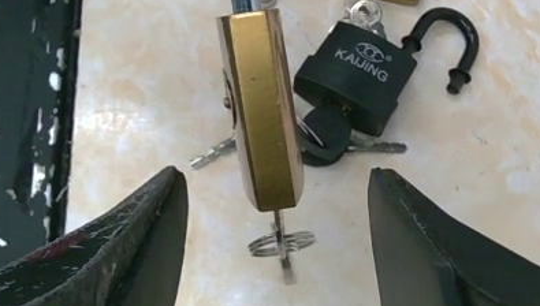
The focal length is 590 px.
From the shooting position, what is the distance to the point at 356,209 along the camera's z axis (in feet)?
1.043

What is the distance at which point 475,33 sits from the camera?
0.349 m

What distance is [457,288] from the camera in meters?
0.077

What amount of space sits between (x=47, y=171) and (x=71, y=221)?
0.032m

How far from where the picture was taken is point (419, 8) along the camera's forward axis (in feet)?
1.195

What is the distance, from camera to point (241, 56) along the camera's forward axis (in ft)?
0.419

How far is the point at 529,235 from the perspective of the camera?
31.1 cm

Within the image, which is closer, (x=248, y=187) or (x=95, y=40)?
(x=248, y=187)

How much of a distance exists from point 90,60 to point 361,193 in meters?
0.177

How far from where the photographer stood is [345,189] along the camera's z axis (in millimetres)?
322

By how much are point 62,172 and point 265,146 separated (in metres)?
0.230

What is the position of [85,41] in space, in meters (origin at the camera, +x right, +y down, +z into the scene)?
(-0.111, -0.068, 0.359)

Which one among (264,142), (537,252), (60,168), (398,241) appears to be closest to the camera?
(398,241)

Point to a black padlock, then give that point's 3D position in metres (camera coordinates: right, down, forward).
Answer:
(357, 73), at (0.048, -0.044, 0.317)

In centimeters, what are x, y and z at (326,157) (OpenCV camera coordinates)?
(3.0, 0.2, 31.1)

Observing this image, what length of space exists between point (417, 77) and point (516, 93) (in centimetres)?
5.9

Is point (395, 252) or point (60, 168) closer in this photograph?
point (395, 252)

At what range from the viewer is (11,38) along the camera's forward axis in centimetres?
35.8
